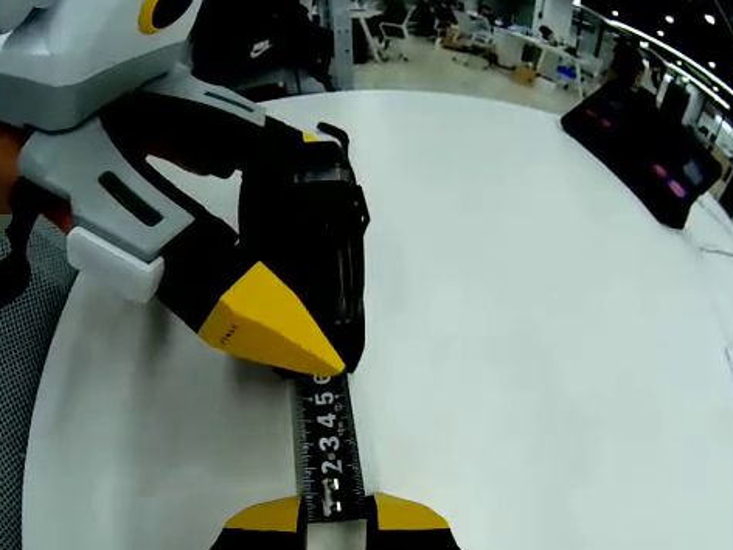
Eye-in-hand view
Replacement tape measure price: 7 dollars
Question: camera distance: the spot at pixel [260, 272] less than the spot at pixel [373, 341]? Write 1 for yes and 0 for no.
Answer: 1

Question: quick check: the spot at pixel [129, 496] or the spot at pixel [606, 448] closer to cam? Use a full sentence.
Answer: Of the spot at pixel [129, 496] and the spot at pixel [606, 448], nearest the camera position is the spot at pixel [129, 496].

Question: How far back from the lens is the spot @ [330, 459]? [m] Use a full sentence.
Answer: The camera sees the spot @ [330, 459] at a depth of 0.104 metres.

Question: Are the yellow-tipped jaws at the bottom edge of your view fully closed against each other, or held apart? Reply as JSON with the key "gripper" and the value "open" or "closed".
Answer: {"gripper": "open"}

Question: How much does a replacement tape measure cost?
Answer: 7 dollars

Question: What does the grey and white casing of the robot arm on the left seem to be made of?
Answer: Hard plastic

Question: How much distance lies between the spot @ [330, 459] and the spot at pixel [260, 272], point to point? [m] Use a full sentence.
Answer: distance from the spot @ [330, 459] to the spot at pixel [260, 272] is roughly 0.070 metres

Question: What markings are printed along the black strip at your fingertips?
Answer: White numbers and ruler lines

